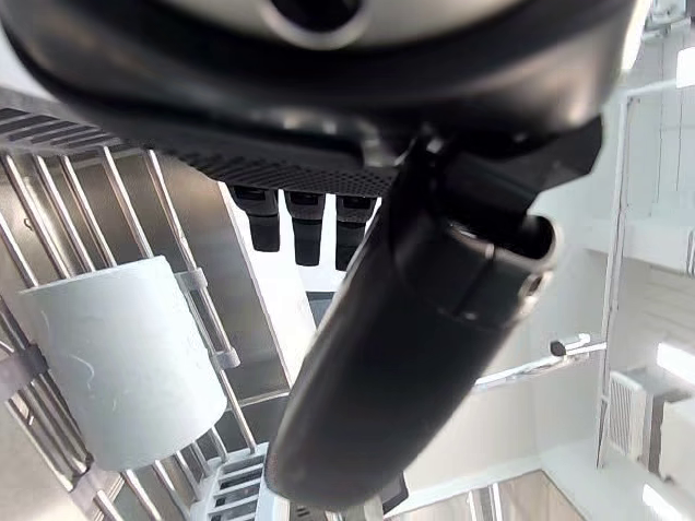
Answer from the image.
Q1. From the camera's point of view, is pixel x=257, y=236 or pixel x=431, y=150 farther away?
A1. pixel x=257, y=236

Q2. What distance is pixel x=318, y=140 from the camera at?
A2. 0.053 metres

Q3. How far off is pixel x=339, y=331 from whoever took this picture?
A3. 0.065 metres

